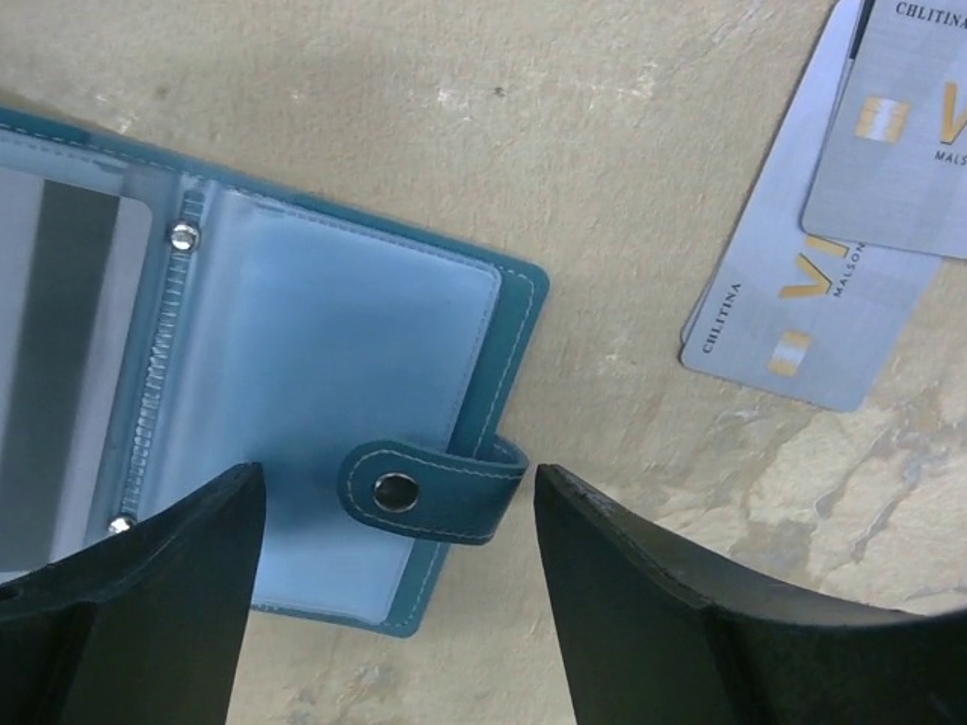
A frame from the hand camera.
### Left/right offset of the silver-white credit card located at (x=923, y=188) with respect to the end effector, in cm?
12.3 to the right

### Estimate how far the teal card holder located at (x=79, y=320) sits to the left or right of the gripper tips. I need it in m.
0.063 to the left

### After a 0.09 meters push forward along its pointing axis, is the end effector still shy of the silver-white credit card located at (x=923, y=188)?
Nope.

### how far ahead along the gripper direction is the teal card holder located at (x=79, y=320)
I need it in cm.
1.3

